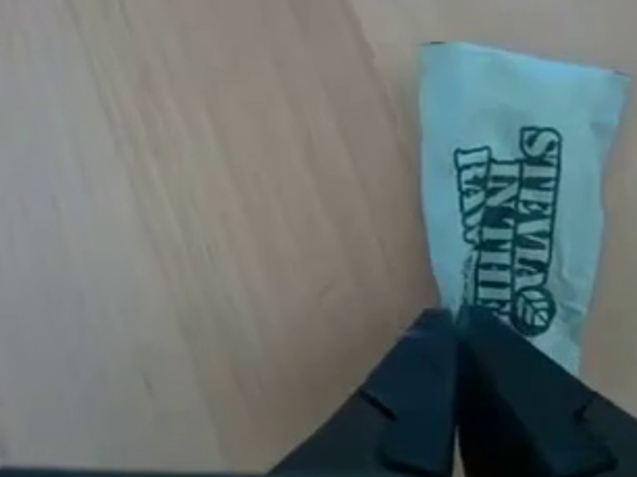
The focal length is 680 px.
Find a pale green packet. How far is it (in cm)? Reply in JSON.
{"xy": [519, 111], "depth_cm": 10.1}
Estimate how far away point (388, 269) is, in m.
0.104
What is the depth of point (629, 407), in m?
0.101
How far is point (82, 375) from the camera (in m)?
0.108
